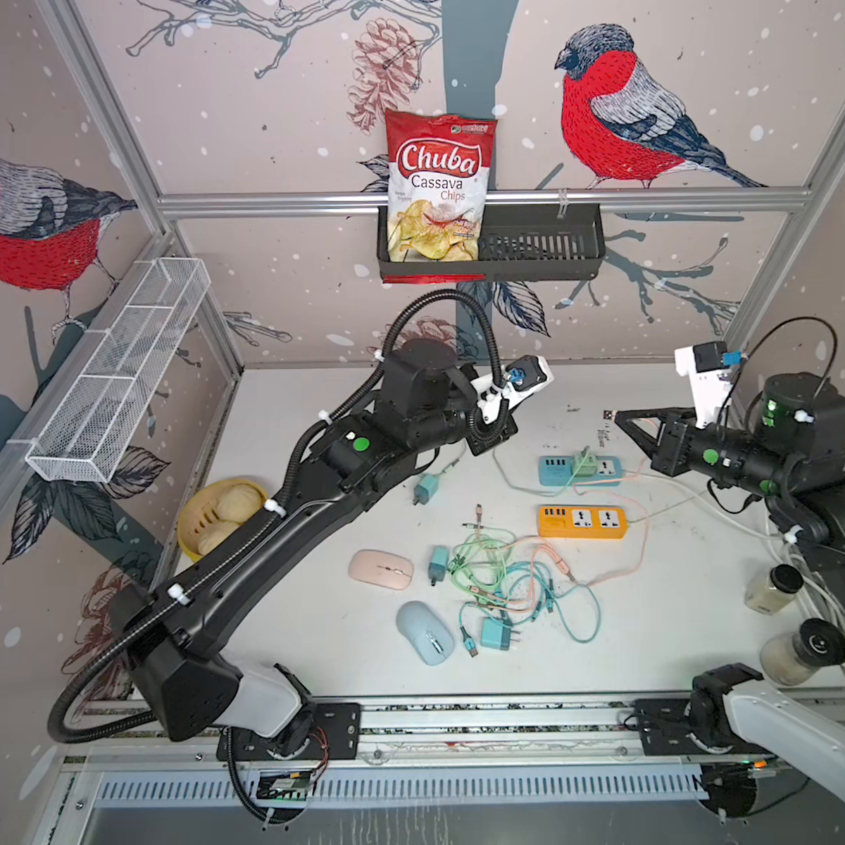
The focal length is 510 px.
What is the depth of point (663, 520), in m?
0.974
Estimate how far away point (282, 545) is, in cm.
44.1
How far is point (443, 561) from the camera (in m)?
0.886
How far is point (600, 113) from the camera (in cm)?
87.1
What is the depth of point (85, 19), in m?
0.746
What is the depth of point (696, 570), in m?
0.915
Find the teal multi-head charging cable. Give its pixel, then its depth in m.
(503, 604), 0.854 m
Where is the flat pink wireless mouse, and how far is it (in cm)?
(379, 568), 88.2 cm
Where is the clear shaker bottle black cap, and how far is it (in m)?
(771, 593), 0.812 m
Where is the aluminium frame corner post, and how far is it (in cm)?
(82, 58), 75.6 cm
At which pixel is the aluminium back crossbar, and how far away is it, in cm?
(491, 197), 95.3 cm
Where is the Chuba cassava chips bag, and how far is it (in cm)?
(439, 167), 84.5 cm
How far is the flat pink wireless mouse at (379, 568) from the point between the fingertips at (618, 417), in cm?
49.0
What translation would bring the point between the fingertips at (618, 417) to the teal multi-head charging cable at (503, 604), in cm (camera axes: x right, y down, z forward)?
-12.2, 31.6, 21.5
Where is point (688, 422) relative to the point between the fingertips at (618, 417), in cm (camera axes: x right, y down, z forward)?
3.8, 0.3, -10.7
